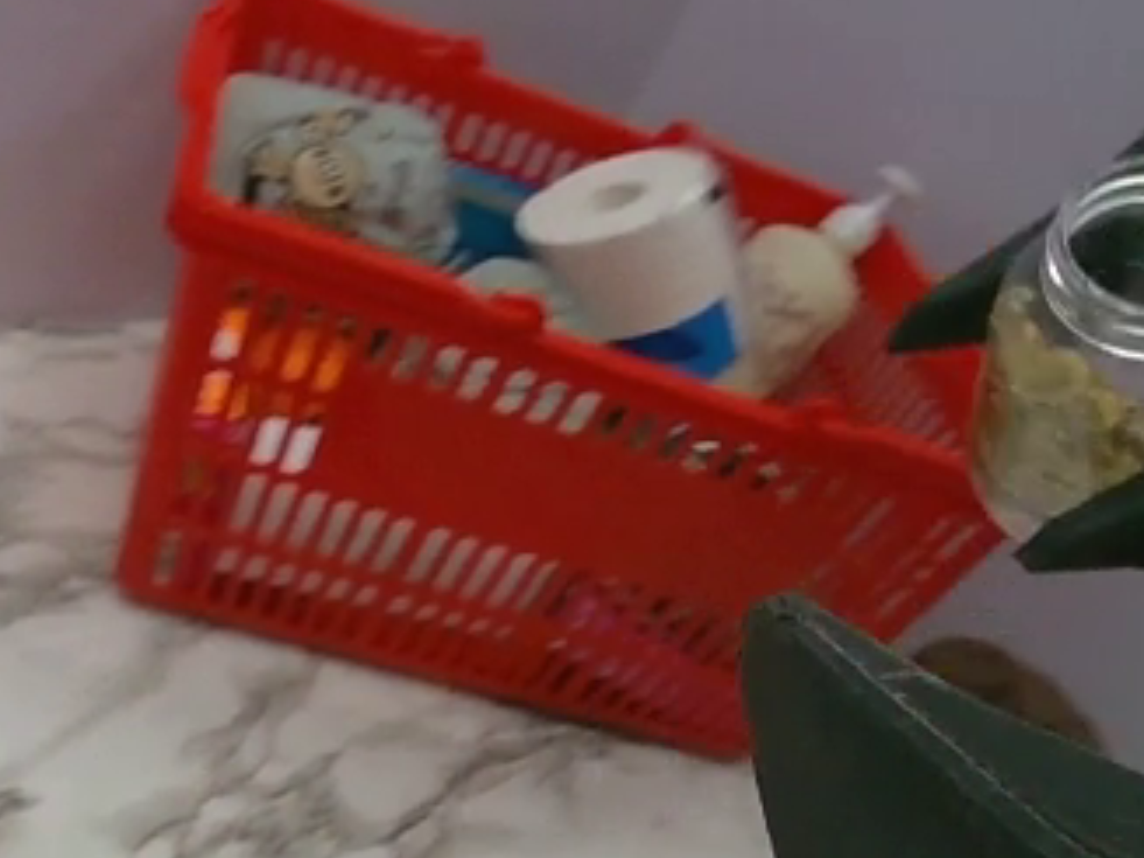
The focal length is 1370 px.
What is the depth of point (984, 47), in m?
0.855
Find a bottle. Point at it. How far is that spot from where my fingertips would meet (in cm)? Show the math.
Where the fingertips would meet: at (349, 631), depth ≈ 14.9 cm
Bottle: at (799, 267), depth ≈ 83.0 cm
Forward = object depth − fingertip depth = 83.0 − 14.9 = 68.1 cm
Right of the fingertips ≈ 24.3 cm
Down from the fingertips ≈ -13.4 cm
Total distance = √(forward² + right² + down²) = √(68.1² + 24.3² + (-13.4)²) = 73.5 cm
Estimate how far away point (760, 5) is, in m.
0.971
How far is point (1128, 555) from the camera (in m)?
0.272
